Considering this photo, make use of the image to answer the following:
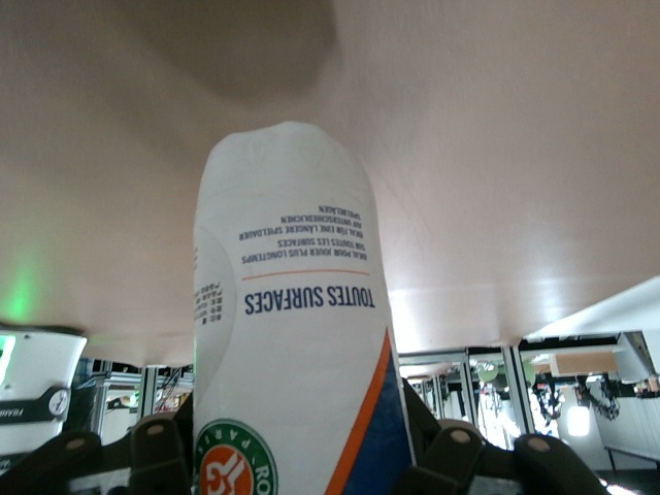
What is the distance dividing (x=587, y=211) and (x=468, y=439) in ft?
0.99

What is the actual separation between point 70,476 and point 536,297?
0.67m

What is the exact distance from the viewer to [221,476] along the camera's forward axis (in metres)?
0.10

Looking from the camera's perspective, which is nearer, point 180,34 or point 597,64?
point 180,34

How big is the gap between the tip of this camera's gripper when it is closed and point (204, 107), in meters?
0.15

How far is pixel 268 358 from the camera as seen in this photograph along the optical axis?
0.10 meters

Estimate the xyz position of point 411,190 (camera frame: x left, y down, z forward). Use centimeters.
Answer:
(-5.6, -4.4, 28.6)

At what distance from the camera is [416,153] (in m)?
0.24

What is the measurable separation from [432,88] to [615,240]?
0.33 meters

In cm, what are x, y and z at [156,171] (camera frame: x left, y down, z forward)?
(11.0, -5.0, 24.8)

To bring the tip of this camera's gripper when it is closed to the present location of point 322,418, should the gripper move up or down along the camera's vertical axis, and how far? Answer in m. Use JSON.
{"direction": "up", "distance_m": 0.021}

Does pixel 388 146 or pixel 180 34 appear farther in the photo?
pixel 388 146

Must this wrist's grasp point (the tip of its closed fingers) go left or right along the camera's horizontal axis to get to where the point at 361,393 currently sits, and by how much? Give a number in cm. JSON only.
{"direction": "right", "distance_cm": 1.8}

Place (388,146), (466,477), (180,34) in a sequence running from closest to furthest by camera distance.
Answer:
(466,477) → (180,34) → (388,146)

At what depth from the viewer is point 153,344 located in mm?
897

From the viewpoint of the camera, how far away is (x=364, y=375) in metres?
0.11

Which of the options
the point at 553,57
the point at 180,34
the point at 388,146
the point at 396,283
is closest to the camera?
the point at 180,34

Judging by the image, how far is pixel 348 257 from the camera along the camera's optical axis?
119mm

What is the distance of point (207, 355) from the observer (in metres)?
0.11

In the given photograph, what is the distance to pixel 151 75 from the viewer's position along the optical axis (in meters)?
0.18

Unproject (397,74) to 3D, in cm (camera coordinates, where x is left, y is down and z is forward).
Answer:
(-3.0, -8.1, 18.3)

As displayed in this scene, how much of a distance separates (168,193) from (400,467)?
23.4 centimetres

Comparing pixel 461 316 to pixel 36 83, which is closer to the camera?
pixel 36 83

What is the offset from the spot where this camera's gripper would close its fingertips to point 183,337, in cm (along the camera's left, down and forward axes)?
(30.1, 11.6, 66.2)

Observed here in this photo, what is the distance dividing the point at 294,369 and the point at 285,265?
0.093ft

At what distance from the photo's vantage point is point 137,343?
2.905 ft

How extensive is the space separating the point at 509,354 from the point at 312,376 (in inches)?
53.13
